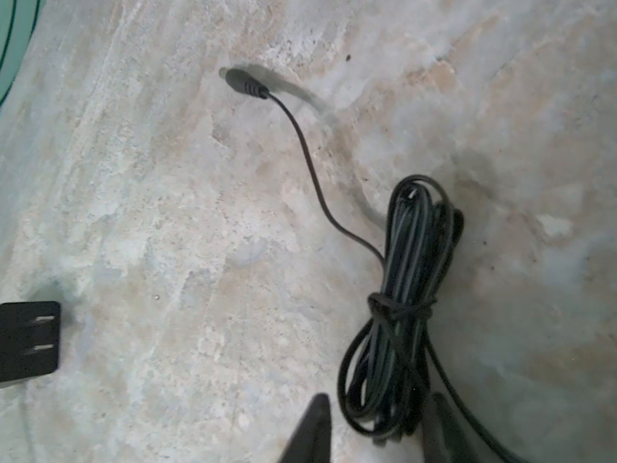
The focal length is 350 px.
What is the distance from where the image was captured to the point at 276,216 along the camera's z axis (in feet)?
0.474

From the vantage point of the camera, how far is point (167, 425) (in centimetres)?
16.5

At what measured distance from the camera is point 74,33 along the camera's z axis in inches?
10.91

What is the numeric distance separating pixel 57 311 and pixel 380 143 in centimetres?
20.2

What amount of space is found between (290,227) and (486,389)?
0.083 metres

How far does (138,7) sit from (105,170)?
3.76 inches

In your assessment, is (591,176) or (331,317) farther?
(331,317)

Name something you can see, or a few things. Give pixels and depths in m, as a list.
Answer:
- plug [244,84]: 0.164 m

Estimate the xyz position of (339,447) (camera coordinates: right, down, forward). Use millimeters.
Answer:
(11, 63, 116)

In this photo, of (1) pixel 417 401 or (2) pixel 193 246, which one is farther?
(2) pixel 193 246

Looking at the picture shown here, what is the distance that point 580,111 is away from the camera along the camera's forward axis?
0.084 meters

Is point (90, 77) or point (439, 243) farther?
point (90, 77)

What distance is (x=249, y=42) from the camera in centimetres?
16.8

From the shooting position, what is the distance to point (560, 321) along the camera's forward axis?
0.270 feet

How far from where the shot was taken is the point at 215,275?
0.161m

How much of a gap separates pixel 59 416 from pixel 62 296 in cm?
5.7

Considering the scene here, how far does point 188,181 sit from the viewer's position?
18.0 centimetres

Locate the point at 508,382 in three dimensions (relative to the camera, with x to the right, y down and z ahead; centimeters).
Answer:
(5.3, 3.8, 8.9)
